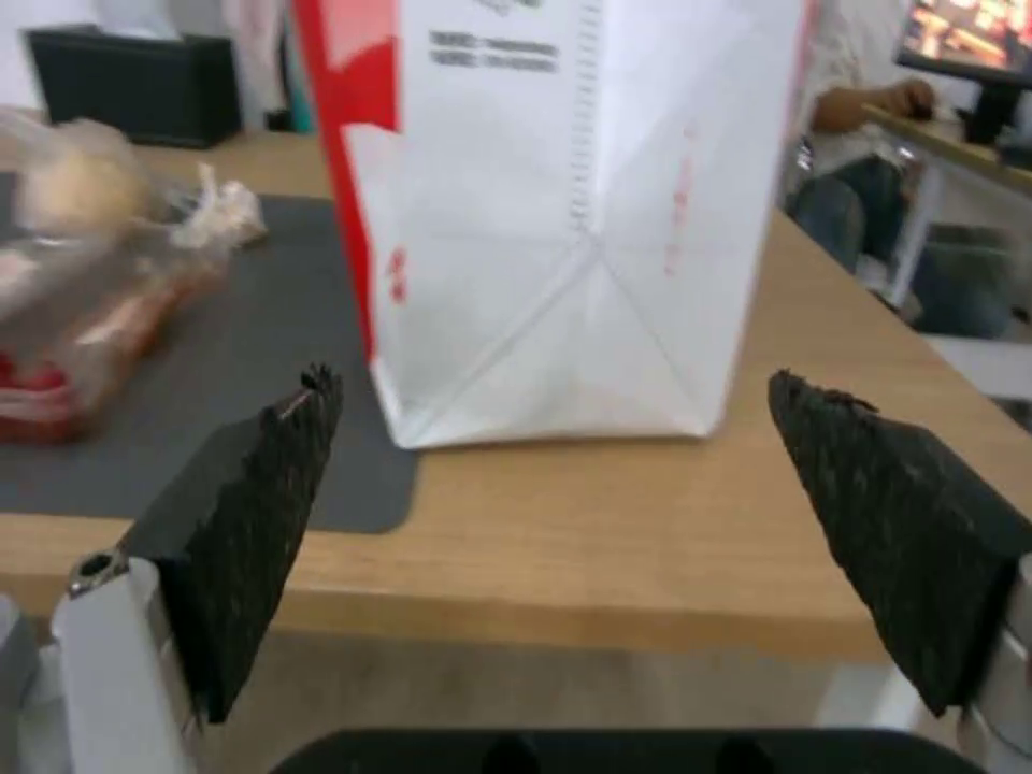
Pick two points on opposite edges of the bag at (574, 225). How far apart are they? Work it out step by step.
Actual span ≈ 23.4 cm
Endpoints: (341, 225), (767, 225)
Span in the image = 767 − 341 = 426 px
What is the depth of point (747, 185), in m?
0.275
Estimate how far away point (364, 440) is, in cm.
30.6
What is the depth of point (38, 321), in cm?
34.7
